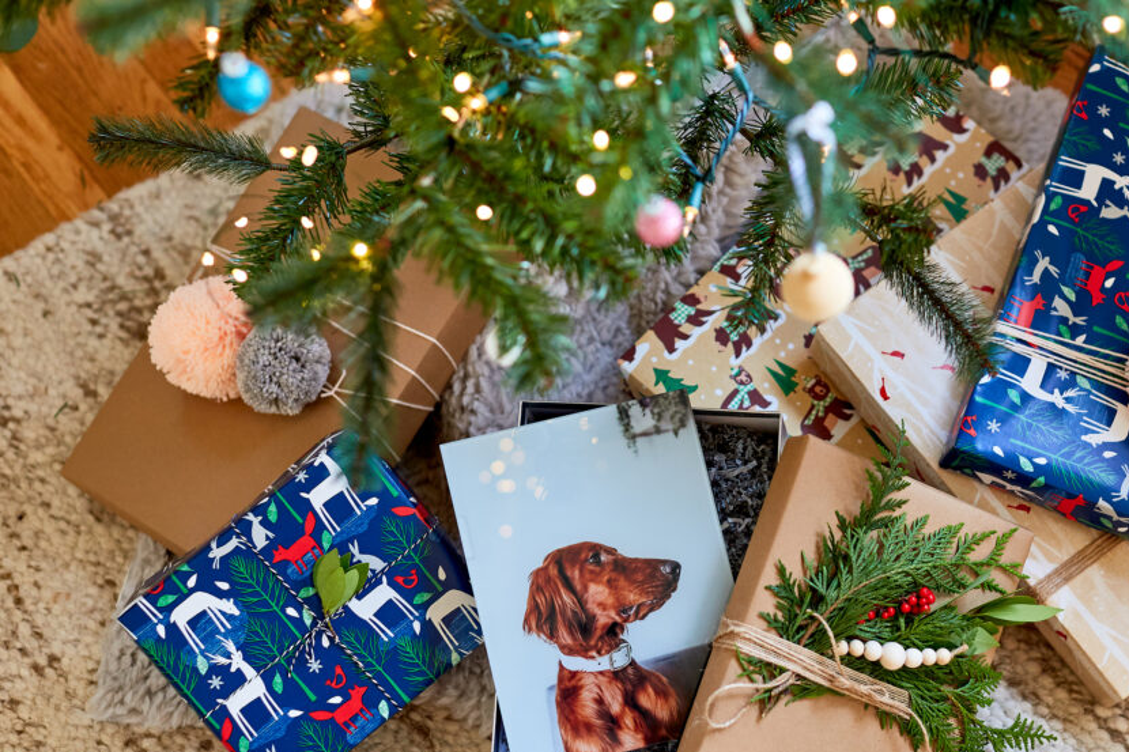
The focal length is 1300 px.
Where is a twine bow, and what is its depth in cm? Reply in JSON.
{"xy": [804, 672], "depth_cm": 84.9}
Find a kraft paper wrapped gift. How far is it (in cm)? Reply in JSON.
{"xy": [1122, 578], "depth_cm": 95.0}
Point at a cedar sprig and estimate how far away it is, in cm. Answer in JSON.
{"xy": [882, 579], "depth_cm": 86.3}
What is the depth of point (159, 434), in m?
0.969
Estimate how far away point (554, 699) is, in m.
0.921
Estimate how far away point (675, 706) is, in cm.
91.7
